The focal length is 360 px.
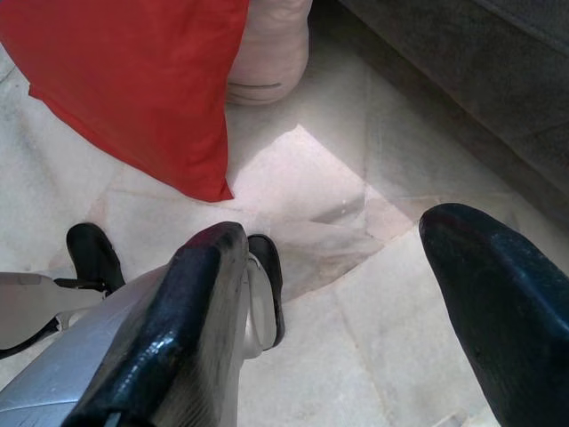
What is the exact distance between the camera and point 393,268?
0.615 m

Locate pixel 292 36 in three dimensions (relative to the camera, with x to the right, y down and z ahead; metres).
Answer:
(0.010, -0.193, 0.400)

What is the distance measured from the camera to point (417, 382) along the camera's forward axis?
24.46 inches

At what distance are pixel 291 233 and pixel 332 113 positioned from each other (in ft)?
0.706

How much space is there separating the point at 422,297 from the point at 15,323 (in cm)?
57.3

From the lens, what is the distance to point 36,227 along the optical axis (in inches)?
24.76

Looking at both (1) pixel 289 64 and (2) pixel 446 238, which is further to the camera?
(1) pixel 289 64

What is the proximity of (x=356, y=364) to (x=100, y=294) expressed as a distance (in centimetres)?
43.7

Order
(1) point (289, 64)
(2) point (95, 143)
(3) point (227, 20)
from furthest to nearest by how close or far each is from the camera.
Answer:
1. (2) point (95, 143)
2. (1) point (289, 64)
3. (3) point (227, 20)

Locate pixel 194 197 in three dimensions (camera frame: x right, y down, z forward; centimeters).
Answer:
(-14.7, -1.9, 58.5)

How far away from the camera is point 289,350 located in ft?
2.035

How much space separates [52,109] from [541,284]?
66.8 cm

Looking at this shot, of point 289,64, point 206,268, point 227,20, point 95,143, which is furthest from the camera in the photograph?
point 95,143

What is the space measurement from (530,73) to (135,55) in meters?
0.307

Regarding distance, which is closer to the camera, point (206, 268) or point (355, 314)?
point (206, 268)

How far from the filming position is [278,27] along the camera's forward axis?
360 mm

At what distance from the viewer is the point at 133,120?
37.4 cm

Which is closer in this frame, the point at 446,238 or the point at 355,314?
the point at 446,238

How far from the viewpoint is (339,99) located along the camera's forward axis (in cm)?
60.3

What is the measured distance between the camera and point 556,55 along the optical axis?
243 mm

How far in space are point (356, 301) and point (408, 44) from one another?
0.419m

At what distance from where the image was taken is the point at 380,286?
615 millimetres

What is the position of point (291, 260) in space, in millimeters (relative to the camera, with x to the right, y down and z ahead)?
(12, 89, 616)
